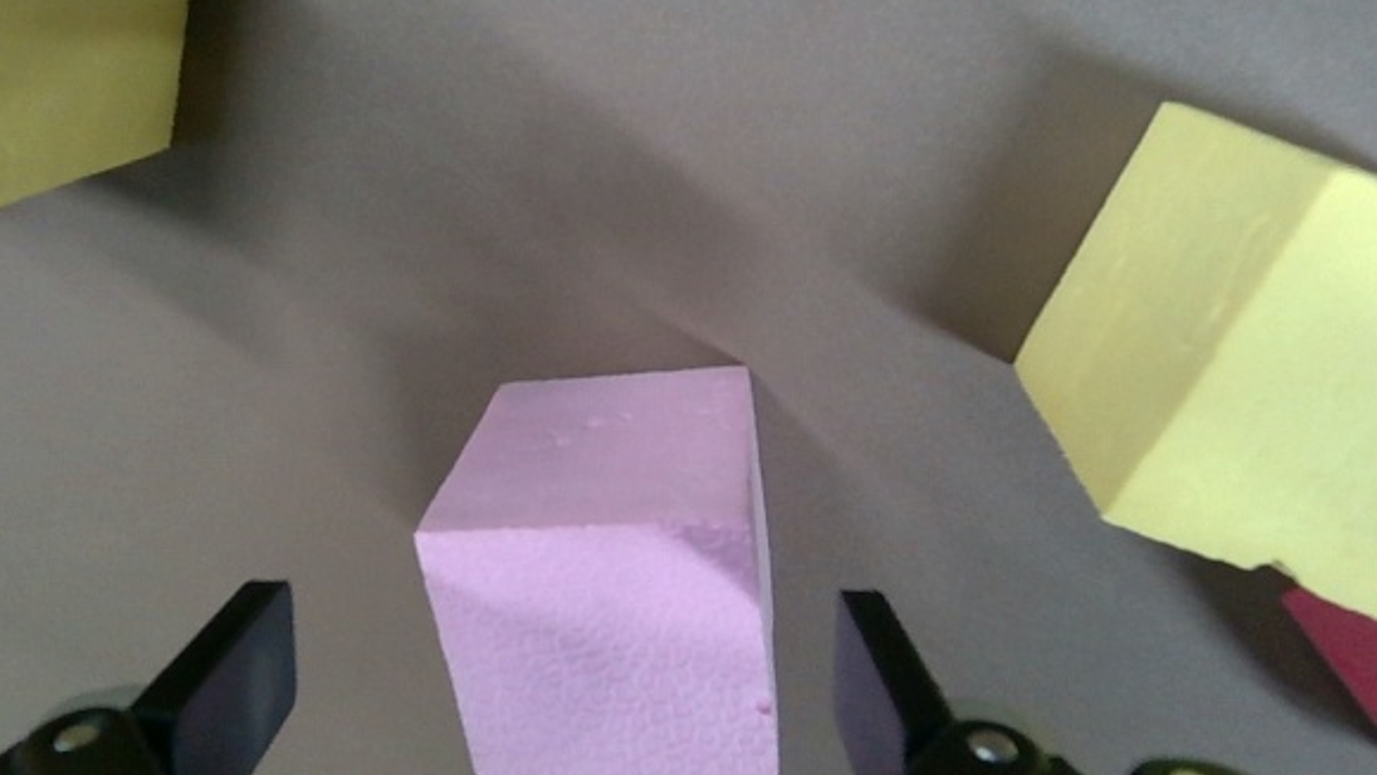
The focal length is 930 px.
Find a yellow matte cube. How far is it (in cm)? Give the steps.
Pixel: (1199, 350)
Edges: (1175, 543), (1315, 153)
Size in the image = √((1315 - 1175)² + (543 - 153)²) = 414 px
Real size ≈ 6.4 cm
Depth = focal length × real size / size in the image = 930 × 6.4 / 414 = 14.4 cm
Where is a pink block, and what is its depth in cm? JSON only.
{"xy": [1342, 633], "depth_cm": 19.8}
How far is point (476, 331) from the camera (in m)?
0.218
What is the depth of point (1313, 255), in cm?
13.0
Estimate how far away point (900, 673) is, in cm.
12.3
